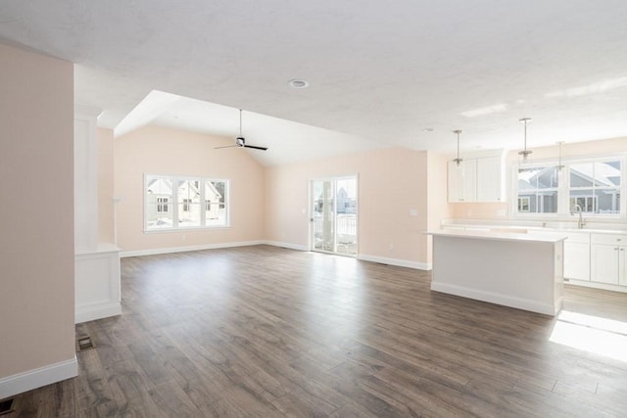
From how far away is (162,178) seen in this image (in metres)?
8.56

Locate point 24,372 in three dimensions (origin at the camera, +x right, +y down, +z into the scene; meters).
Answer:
(-2.13, 1.20, 2.31)

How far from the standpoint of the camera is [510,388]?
231 centimetres

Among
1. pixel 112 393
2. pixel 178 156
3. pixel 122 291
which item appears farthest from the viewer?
pixel 178 156

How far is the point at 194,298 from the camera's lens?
452cm

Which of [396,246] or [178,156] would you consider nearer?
[396,246]

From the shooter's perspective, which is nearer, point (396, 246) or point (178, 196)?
point (396, 246)

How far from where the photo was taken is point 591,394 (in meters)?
2.24

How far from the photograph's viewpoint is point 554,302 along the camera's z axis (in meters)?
3.80

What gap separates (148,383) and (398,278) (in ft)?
14.1

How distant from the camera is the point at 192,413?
204cm

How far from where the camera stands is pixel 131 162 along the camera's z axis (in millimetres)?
7922

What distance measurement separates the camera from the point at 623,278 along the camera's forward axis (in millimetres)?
4785

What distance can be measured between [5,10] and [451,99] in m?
3.58

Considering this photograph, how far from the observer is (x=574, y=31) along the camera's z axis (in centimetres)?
201

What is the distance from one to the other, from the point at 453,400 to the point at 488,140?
15.3 ft

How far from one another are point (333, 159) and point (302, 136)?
1.07 m

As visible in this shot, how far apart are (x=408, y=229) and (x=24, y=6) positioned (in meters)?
6.35

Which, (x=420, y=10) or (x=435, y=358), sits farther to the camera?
(x=435, y=358)

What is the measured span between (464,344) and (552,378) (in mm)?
708

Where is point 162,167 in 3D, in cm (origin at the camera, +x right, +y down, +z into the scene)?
(-405, -110, 840)

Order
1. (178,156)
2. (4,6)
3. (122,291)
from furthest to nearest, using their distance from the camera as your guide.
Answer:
(178,156)
(122,291)
(4,6)

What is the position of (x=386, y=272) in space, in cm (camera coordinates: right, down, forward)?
(143, 125, 614)
